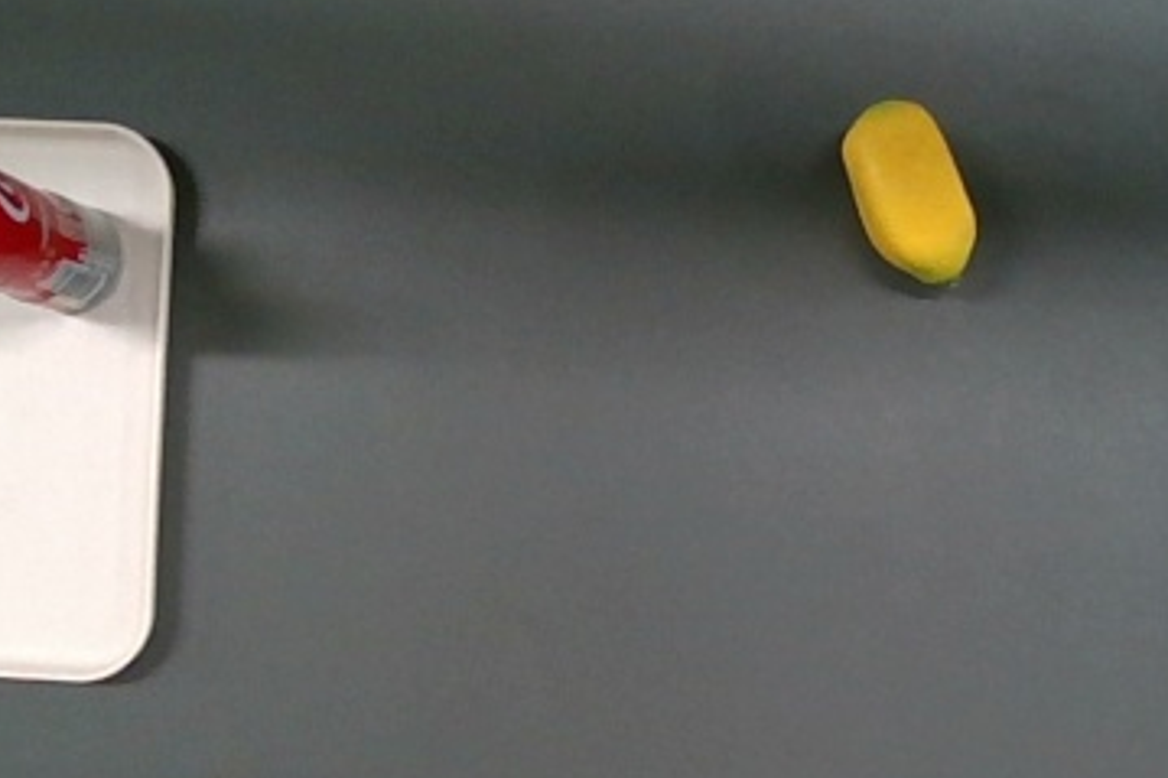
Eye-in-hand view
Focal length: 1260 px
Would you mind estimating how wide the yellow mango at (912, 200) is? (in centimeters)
About 4.7 centimeters
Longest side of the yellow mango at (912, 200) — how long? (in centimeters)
About 8.6 centimeters
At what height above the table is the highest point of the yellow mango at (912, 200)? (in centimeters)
About 4.6 centimeters
